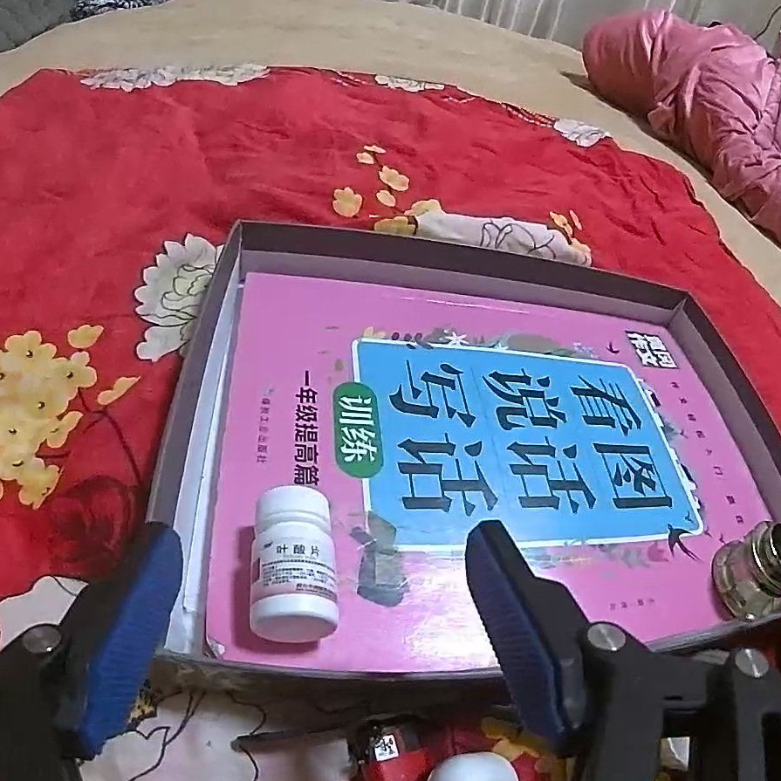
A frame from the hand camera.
Let's figure out how wide the white pill bottle near 291,551 is. I need it in cm. Tell me briefly. Something like 2.5 centimetres.
depth of the white pill bottle near 291,551
I need it in cm. Tell me briefly. It's about 15.5 centimetres away.
